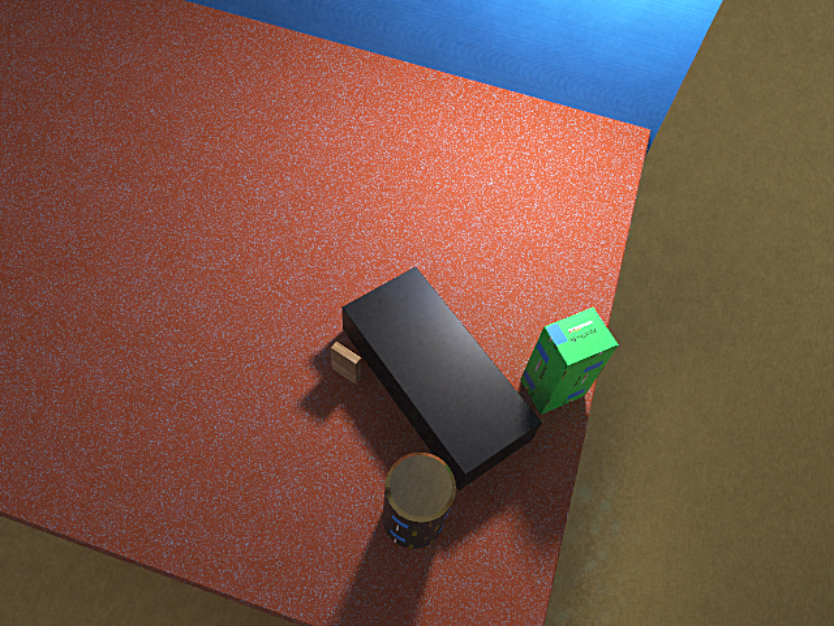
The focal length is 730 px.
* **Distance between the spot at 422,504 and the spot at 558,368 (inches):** 8.1
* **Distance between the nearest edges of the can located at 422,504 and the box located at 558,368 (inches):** 6.2
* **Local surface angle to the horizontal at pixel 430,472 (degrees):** 0
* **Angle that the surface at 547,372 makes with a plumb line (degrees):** 0
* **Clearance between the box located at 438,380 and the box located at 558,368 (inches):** 1.1
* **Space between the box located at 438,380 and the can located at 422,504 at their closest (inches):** 1.0
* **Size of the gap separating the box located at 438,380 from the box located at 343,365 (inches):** 0.6
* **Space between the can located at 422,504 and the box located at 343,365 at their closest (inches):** 5.3
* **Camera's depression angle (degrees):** 60
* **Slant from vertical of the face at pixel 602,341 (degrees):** 90
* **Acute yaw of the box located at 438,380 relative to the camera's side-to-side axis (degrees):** 55
